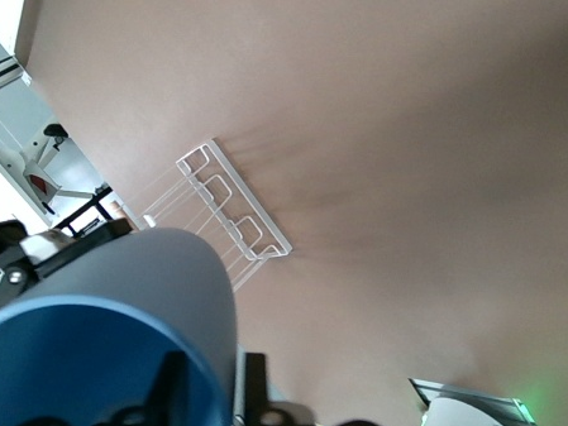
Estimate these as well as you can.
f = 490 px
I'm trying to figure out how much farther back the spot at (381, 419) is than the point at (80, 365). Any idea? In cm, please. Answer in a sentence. The additional distance from the camera to the spot at (381, 419), beyond the point at (80, 365), is 84.2 centimetres.
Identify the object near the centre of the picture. It is a white wire rack.
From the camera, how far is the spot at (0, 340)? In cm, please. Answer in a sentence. Measured from the camera, the spot at (0, 340) is 15.6 centimetres away.
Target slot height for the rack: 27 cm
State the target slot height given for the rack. The target slot height for the rack is 27 cm.
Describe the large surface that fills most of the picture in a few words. A plain, smooth, pinkish-beige surface.
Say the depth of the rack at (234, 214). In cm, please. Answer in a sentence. From the viewpoint of this photo, the rack at (234, 214) is 87.3 centimetres away.
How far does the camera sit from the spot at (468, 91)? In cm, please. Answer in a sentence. The estimated depth of the spot at (468, 91) from the camera is 44.6 centimetres.
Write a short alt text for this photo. Tilted wrist-camera view of a plain surface and a rack
